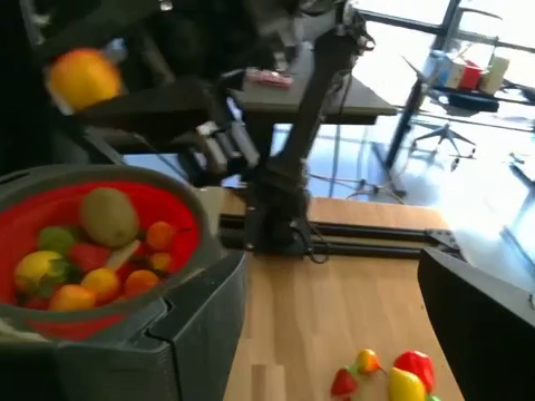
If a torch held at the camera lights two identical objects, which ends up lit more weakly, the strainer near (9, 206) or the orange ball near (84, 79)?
the strainer

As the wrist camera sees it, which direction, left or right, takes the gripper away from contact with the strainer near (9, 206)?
right

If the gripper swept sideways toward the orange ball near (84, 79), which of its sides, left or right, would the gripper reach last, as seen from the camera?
left

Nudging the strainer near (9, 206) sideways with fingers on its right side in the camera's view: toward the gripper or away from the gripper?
away from the gripper

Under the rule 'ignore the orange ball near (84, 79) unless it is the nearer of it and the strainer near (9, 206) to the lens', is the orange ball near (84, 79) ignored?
no

